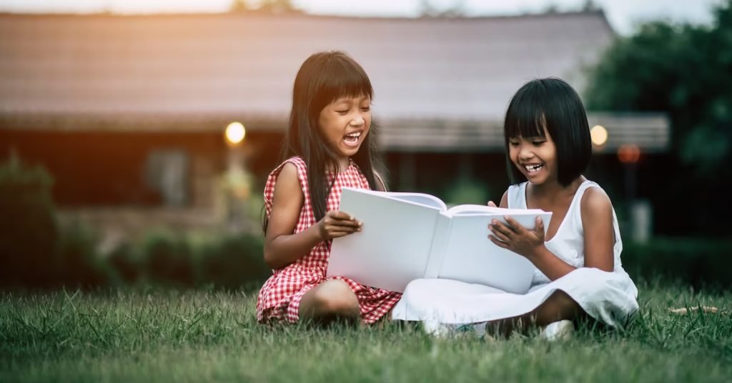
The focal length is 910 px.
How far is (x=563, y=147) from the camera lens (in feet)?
12.6

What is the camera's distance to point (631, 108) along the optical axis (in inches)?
667

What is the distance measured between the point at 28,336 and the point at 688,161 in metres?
14.4

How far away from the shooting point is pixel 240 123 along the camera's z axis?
14242mm

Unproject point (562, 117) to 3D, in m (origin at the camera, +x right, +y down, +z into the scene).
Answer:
(0.83, -0.31, 3.84)

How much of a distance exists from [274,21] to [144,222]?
19.2ft

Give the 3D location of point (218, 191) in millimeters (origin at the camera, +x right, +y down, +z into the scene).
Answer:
(-2603, 6, 16094)

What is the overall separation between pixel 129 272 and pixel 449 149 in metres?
6.09

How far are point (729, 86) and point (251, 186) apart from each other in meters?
8.42

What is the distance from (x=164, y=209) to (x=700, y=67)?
9.78 m

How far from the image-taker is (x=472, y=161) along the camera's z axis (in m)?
17.1

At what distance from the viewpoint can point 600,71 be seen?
1681cm

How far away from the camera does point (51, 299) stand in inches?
198

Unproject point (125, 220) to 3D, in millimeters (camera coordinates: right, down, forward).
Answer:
(-4221, 508, 16016)

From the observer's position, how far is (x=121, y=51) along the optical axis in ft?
60.7

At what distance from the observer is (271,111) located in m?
15.1

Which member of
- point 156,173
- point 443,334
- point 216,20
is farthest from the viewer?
point 216,20

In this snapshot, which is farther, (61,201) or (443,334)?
(61,201)

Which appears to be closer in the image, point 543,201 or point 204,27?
point 543,201

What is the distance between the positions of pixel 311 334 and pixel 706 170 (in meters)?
14.2

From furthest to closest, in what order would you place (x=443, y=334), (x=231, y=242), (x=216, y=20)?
(x=216, y=20)
(x=231, y=242)
(x=443, y=334)

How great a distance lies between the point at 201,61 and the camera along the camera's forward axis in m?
18.2
